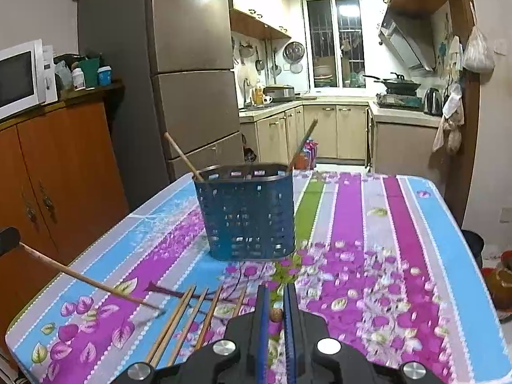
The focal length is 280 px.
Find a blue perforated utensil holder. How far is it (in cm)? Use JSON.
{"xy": [246, 202], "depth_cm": 39.3}
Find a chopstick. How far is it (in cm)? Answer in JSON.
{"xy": [154, 355], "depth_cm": 29.1}
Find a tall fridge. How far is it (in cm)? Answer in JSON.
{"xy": [157, 20], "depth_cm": 74.4}
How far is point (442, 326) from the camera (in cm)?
28.7
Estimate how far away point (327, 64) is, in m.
3.18
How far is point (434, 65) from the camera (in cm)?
168.3
